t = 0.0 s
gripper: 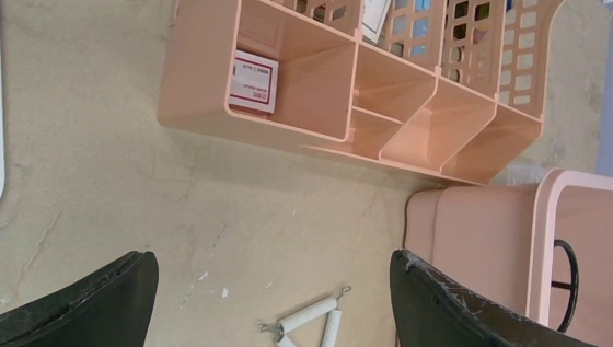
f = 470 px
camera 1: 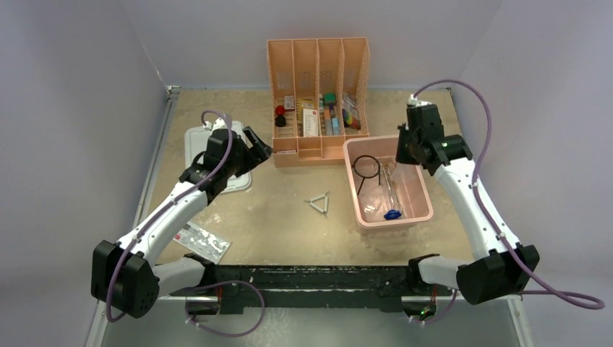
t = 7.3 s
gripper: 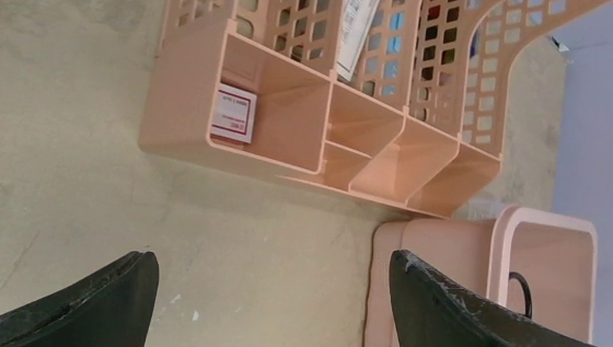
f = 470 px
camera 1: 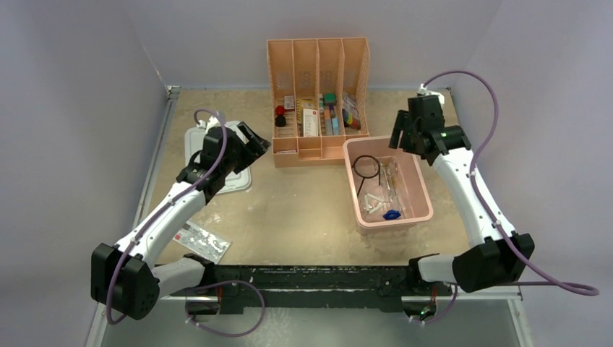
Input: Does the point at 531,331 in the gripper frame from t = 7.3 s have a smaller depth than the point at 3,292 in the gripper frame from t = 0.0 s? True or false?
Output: True.
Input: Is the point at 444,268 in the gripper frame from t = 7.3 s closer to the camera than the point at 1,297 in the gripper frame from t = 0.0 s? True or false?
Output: False.
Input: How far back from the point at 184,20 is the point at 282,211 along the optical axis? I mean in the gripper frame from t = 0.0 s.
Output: 7.4 cm.
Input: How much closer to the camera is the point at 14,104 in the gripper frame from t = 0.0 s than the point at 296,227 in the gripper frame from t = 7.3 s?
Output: 15.2 cm.
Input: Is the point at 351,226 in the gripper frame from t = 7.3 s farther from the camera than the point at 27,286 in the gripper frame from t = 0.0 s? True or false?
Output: True.
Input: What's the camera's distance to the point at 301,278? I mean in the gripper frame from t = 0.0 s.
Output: 37.2 cm.
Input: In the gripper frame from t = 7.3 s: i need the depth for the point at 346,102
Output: 34.2 cm.
